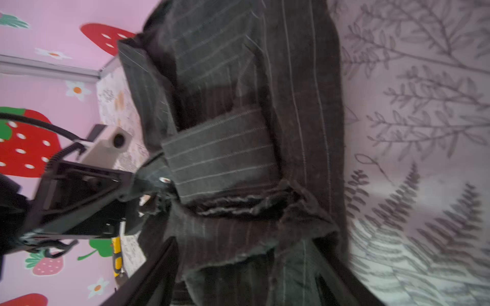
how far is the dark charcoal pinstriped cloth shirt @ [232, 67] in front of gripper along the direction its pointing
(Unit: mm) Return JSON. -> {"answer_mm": 85}
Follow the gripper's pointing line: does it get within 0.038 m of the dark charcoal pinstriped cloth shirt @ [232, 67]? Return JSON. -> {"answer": false}
